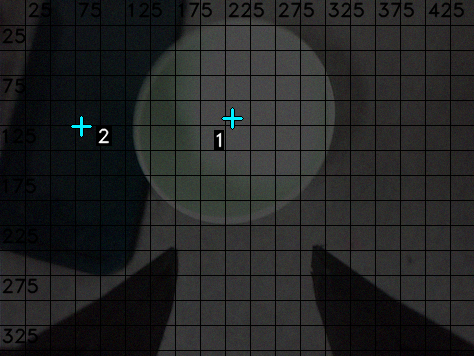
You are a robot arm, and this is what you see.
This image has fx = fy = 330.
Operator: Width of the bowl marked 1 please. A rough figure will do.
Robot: approximately 0.14 m
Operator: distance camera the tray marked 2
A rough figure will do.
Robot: approximately 0.31 m
